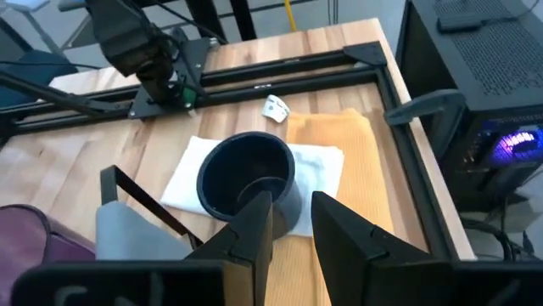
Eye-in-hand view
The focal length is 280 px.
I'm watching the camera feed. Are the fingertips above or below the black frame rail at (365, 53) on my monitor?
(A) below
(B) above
A
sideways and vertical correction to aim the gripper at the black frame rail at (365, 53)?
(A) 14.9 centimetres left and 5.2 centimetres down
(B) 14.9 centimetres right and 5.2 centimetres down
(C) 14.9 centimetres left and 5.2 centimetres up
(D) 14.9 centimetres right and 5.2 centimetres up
D
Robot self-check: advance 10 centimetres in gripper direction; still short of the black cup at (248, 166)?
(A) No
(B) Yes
B
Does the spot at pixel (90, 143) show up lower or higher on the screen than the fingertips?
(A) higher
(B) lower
A
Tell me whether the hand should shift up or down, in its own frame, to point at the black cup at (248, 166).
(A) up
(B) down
B
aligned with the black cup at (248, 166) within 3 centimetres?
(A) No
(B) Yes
A
